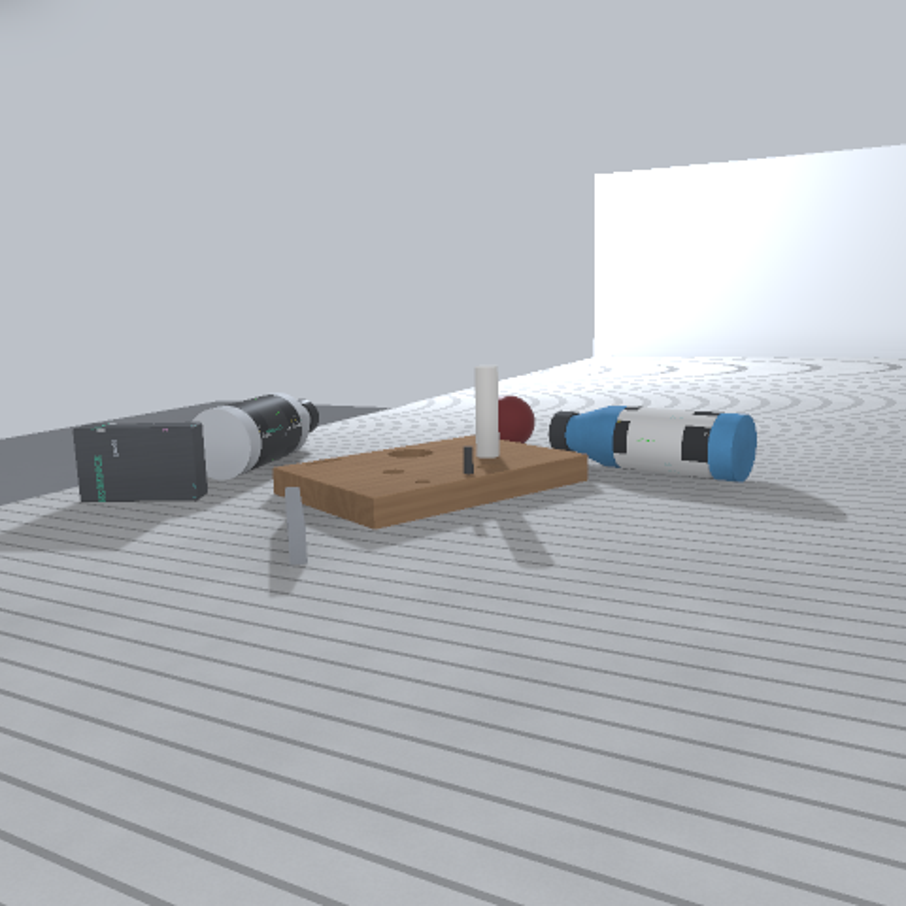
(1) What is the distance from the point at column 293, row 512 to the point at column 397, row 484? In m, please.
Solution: 0.078 metres
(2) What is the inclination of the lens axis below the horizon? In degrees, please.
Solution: 11°
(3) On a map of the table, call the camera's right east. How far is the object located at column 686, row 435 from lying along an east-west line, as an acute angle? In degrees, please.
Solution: 39°
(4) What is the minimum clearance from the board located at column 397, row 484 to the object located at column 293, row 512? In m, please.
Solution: 0.016 metres
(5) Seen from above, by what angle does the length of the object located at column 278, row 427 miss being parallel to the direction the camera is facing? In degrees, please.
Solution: 16°
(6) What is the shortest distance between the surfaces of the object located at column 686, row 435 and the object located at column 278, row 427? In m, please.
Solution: 0.190 metres
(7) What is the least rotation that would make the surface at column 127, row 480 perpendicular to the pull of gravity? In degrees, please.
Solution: 90°
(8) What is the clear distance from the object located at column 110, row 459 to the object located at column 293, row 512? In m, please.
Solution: 0.081 metres
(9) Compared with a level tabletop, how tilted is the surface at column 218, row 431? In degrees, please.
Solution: 90°
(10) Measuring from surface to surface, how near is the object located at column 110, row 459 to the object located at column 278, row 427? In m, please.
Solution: 0.039 metres
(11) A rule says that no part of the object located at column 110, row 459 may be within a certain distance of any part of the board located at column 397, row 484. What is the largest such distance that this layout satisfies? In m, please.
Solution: 0.044 metres
